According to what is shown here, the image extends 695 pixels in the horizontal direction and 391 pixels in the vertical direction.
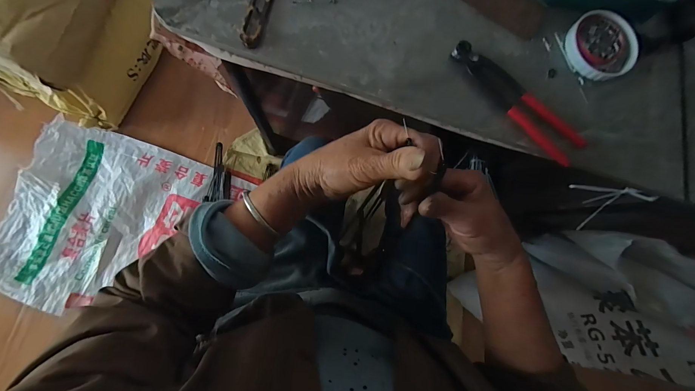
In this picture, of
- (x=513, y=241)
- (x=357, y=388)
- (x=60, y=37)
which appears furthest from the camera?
(x=60, y=37)

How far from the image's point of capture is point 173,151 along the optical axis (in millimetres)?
1073

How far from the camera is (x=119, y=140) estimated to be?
1053 mm

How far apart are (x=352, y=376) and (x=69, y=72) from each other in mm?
1136

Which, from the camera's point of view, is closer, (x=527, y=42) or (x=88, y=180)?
(x=527, y=42)

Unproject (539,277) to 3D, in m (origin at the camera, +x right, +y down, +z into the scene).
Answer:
(0.585, 0.251, 0.906)

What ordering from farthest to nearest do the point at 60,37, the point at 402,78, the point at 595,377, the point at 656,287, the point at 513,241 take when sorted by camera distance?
the point at 595,377, the point at 60,37, the point at 656,287, the point at 402,78, the point at 513,241

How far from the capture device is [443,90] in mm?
359

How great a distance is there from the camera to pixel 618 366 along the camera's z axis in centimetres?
75.2

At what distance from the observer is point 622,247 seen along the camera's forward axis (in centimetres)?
65.9

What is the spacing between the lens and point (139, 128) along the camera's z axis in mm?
1071

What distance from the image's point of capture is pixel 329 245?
499 mm

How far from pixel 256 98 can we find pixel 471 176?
940 millimetres

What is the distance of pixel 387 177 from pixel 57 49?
3.531ft

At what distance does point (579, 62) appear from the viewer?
1.250ft

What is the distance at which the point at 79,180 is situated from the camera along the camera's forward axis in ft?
3.38

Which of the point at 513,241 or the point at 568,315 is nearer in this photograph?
the point at 513,241

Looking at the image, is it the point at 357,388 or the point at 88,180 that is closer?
the point at 357,388

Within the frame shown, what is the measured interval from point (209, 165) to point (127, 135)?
0.30 meters

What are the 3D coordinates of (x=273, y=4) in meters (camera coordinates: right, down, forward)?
(-0.088, -0.229, 0.355)

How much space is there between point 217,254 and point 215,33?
25.9 cm

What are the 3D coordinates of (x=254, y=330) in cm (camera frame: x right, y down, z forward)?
(-7.8, 11.3, 24.9)

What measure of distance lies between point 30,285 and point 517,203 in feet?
5.52
